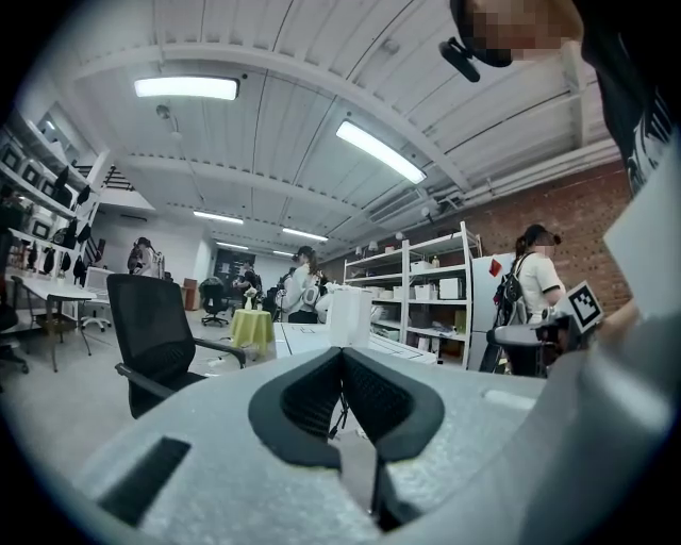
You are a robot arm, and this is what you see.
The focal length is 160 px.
viewer distance to the point at 369,190 = 274 cm
the point at 364,321 vs the point at 332,212 nearer camera = the point at 364,321
depth reading for the point at 261,315 = 216 cm
front-most of the point at 196,273, the point at 397,314 = the point at 397,314
measured depth of the point at 417,229 = 321 cm
direct distance the point at 364,321–the point at 261,315 = 211 cm
